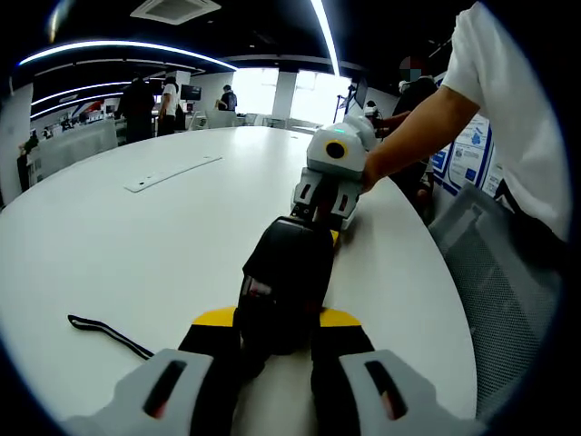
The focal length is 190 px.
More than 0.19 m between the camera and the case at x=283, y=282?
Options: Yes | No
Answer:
No
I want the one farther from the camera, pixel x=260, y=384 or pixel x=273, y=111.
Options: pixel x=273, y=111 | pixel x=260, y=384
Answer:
pixel x=273, y=111
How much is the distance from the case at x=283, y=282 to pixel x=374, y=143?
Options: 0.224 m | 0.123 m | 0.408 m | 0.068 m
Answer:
0.224 m
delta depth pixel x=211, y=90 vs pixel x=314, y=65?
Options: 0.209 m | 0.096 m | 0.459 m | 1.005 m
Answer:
1.005 m
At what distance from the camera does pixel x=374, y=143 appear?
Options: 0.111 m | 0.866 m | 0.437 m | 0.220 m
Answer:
0.220 m
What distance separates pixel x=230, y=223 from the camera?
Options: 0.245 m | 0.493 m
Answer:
0.245 m
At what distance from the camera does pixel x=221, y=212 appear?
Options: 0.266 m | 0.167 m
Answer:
0.266 m
